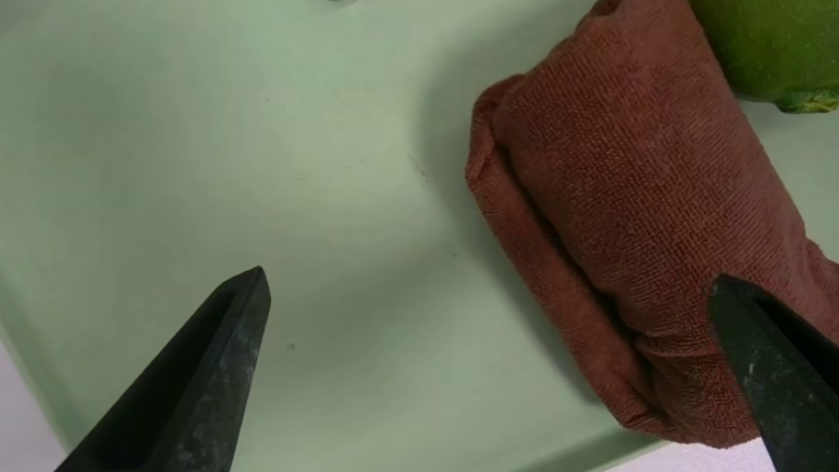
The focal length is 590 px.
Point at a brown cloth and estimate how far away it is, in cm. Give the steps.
Position in the image: (643, 240)
Edge pixels: (542, 306), (769, 160)
Size in pixels = √((769 − 542)² + (306 − 160)²) = 270 px
True size ≈ 7.6 cm
Depth = focal length × true size ÷ size in pixels = 590 × 7.6 ÷ 270 = 16.6 cm
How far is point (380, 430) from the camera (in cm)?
22.5
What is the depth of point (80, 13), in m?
0.203
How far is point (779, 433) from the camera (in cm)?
9.5
